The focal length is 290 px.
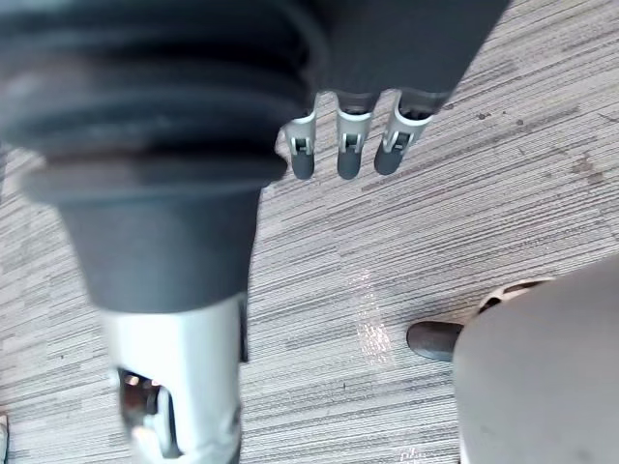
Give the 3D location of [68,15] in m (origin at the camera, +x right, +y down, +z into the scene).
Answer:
(-0.029, -0.029, 0.036)

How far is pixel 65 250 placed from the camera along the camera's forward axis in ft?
3.180

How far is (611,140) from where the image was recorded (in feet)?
1.652

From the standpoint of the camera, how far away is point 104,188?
41 mm

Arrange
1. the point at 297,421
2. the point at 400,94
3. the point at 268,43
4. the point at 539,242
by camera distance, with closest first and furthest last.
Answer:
the point at 268,43 < the point at 400,94 < the point at 539,242 < the point at 297,421

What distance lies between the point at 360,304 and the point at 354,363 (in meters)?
0.114

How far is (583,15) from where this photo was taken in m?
0.566

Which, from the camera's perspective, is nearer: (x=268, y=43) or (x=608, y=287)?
(x=268, y=43)

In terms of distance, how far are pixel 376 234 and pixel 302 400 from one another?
1.219 ft

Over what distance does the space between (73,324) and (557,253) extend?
1198mm

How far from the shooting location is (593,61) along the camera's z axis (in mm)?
541

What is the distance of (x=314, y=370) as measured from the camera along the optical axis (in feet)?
1.945

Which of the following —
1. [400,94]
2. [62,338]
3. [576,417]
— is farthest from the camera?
[62,338]

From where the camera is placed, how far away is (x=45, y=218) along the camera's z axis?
3.491ft

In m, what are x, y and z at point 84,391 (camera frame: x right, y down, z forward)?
(-0.587, 0.404, 0.784)

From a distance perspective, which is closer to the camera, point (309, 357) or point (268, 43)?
point (268, 43)

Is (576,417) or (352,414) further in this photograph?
(352,414)

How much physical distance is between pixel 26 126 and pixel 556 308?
0.239 m

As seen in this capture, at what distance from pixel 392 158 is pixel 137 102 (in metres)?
0.154

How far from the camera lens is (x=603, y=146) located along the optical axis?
1.662 feet

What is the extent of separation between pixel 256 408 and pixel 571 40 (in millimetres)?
989

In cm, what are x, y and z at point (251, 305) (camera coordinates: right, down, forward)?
(-11.4, 14.6, 67.4)

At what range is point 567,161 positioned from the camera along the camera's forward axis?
20.49 inches
